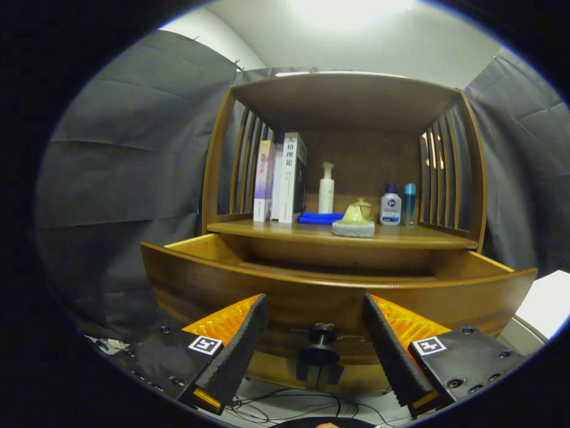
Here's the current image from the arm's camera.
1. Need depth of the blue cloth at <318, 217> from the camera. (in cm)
The photo places the blue cloth at <318, 217> at a depth of 49.4 cm.
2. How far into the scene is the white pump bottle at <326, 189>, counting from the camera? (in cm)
The camera's distance to the white pump bottle at <326, 189> comes out to 54.6 cm.
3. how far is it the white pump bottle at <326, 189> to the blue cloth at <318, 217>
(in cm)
The actual distance between the white pump bottle at <326, 189> and the blue cloth at <318, 217> is close to 11.1 cm.
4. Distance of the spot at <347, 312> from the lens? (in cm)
The spot at <347, 312> lies at roughly 13.8 cm from the camera.
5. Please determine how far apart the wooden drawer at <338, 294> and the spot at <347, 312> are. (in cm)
The distance of the wooden drawer at <338, 294> from the spot at <347, 312> is about 2.3 cm.
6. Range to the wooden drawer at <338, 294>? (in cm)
The distance between the lens and the wooden drawer at <338, 294> is 14.0 cm.
